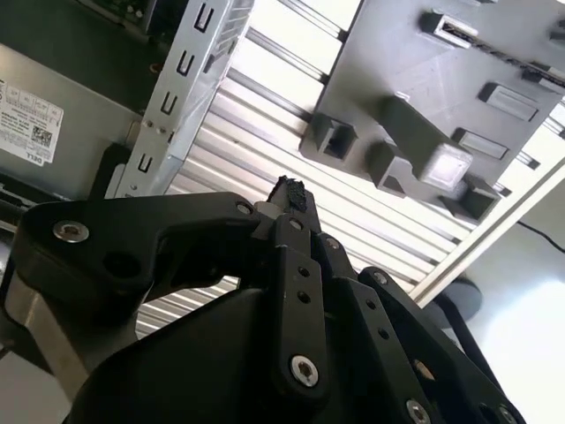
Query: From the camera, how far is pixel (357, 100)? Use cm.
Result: 33.7 cm.
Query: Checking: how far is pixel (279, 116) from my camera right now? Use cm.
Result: 35.0 cm.
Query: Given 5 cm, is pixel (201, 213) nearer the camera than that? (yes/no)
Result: No.
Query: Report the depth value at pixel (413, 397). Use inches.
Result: 2.6 in.
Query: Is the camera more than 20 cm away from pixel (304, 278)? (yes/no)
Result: No.
